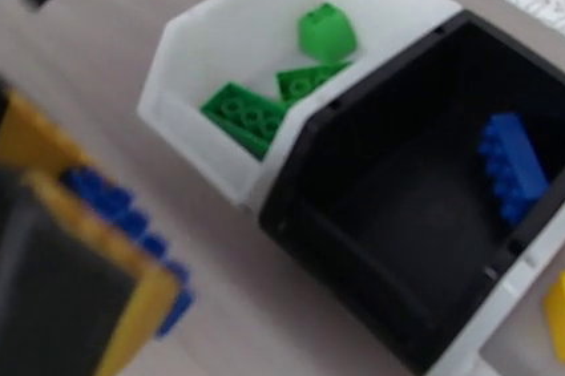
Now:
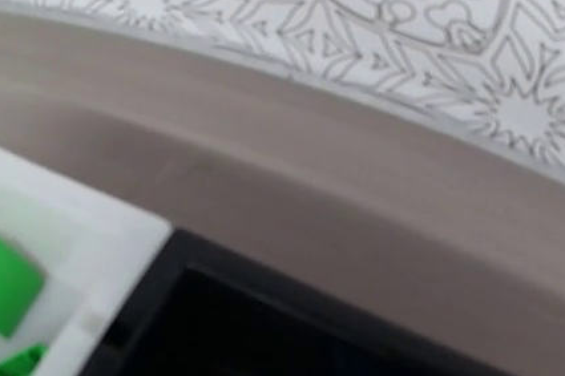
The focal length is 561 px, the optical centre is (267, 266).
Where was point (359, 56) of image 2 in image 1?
[548, 1]
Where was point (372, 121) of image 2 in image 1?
[549, 34]
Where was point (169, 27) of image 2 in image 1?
out of view
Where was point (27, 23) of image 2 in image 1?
out of view
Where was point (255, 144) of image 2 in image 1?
hidden
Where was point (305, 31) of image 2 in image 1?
out of view
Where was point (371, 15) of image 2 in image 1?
out of view
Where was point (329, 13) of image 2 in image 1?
out of view
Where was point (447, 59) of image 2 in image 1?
out of view
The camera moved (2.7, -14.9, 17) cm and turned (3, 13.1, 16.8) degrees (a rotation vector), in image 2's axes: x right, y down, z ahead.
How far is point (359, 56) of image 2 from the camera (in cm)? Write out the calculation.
In image 1: (548, 1)
Lens distortion: too large to triangulate
Estimated depth ≈ 29.3 cm
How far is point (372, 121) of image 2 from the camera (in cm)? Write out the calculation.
In image 1: (549, 34)
Lens distortion: too large to triangulate
Estimated depth ≈ 27.4 cm
